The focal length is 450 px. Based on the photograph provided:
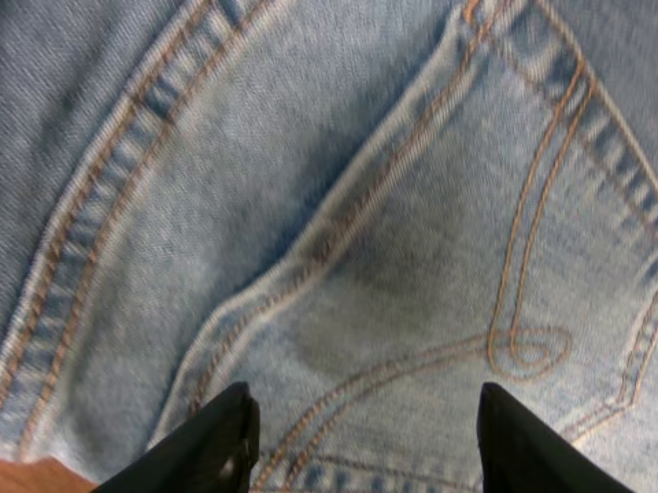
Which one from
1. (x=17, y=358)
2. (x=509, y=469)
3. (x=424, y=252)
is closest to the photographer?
(x=509, y=469)

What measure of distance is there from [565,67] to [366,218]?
0.198 feet

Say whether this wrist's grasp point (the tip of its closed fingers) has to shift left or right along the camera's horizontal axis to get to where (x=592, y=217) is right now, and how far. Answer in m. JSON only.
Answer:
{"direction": "right", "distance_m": 0.068}

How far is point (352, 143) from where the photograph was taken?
0.337 ft

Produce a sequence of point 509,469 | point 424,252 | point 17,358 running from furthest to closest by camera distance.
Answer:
point 424,252, point 17,358, point 509,469

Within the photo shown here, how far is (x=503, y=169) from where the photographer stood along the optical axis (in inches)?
4.37

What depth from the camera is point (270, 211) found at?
0.107m

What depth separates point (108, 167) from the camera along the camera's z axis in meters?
0.093

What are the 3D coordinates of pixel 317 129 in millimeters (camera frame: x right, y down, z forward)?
(-2, -26, 101)

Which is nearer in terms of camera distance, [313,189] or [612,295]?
[313,189]

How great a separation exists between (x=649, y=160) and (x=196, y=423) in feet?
0.429

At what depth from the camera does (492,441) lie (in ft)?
0.267

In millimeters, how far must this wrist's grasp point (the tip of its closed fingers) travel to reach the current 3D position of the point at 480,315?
53

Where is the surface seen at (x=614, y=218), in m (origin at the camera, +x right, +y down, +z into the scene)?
(0.083, -0.008, 0.122)

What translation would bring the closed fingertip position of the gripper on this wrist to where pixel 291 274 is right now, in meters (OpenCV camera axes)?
(-0.017, -0.027, 0.016)

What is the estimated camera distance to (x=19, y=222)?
0.092 metres

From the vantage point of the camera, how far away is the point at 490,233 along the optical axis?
11.9 cm

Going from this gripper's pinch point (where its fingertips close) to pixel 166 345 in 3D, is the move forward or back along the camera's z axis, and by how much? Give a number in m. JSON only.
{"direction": "forward", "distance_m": 0.018}

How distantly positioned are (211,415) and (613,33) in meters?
0.123

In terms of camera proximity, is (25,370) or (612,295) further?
(612,295)

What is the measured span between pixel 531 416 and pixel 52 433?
0.338 ft

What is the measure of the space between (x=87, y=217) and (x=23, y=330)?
1.07 inches

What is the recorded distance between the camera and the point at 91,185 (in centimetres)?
9.3

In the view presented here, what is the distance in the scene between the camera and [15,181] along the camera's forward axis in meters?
0.089

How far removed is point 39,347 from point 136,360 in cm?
2.0

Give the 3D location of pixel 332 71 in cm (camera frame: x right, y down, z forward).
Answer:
(0.1, -3.8, 9.6)

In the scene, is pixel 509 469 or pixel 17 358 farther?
pixel 17 358
